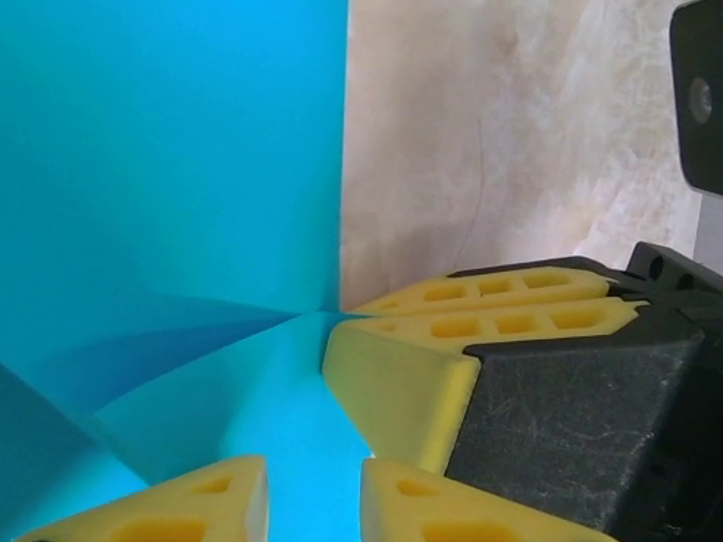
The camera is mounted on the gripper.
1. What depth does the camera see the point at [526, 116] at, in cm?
Approximately 20.7 cm
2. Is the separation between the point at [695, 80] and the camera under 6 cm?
No
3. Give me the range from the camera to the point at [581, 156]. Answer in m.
Approximately 0.256 m
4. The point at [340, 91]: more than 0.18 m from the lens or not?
No
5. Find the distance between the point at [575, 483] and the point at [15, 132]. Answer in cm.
Approximately 10.1 cm
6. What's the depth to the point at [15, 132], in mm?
Approximately 76 mm
